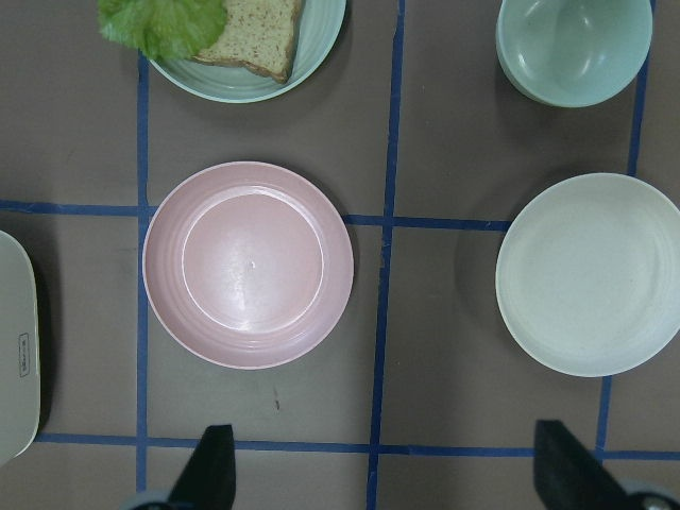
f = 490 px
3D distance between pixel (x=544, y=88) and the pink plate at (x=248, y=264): 33.5 centimetres
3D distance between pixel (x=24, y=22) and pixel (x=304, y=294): 37.4 centimetres
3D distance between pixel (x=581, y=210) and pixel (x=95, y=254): 48.9 centimetres
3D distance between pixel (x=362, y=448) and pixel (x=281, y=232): 24.5 centimetres
